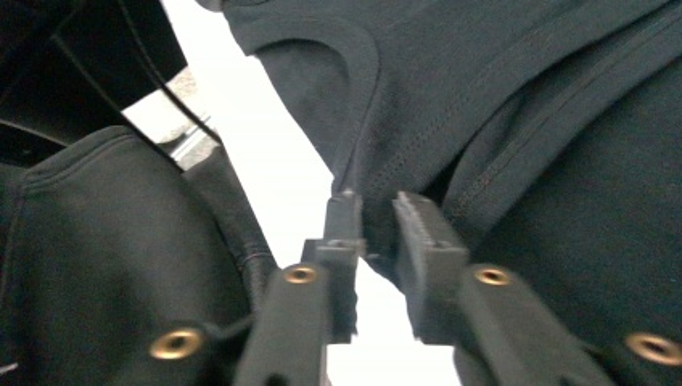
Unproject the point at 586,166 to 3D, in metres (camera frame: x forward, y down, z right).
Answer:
(0.096, -0.007, 0.068)

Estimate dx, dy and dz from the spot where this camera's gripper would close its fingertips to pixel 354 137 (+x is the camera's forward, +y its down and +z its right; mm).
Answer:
(35, -30, -3)

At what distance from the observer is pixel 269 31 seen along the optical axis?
20.6 cm

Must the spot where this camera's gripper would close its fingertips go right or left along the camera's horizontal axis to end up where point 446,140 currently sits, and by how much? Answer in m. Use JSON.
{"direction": "right", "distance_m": 0.026}

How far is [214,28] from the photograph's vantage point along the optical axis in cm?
26.6

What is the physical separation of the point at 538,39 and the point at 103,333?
27.3cm

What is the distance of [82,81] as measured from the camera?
390 millimetres

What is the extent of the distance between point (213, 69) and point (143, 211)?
111 mm

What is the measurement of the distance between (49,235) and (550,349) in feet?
1.008

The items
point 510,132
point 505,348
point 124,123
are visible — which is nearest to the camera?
point 505,348

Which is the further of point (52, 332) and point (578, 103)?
point (52, 332)

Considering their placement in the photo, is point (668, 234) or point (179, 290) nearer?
point (668, 234)

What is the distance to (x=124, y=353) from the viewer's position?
208 mm

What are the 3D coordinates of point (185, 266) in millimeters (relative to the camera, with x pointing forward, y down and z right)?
(221, 46, -98)

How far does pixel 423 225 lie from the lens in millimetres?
83

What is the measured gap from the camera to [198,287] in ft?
0.701

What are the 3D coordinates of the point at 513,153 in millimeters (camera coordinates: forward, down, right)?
(99, -11, 49)

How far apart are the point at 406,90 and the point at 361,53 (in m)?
0.037

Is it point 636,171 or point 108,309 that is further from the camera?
point 108,309

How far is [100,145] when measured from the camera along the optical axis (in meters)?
0.269

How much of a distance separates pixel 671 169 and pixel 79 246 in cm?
31.0

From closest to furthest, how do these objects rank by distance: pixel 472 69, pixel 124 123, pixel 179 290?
pixel 472 69, pixel 179 290, pixel 124 123

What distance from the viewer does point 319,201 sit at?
6.58 inches

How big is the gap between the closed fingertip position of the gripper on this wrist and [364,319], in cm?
4.1

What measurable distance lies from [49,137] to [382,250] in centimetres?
46.3

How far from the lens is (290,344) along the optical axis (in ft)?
0.170

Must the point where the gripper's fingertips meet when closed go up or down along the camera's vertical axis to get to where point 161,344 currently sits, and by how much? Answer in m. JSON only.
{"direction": "down", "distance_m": 0.017}
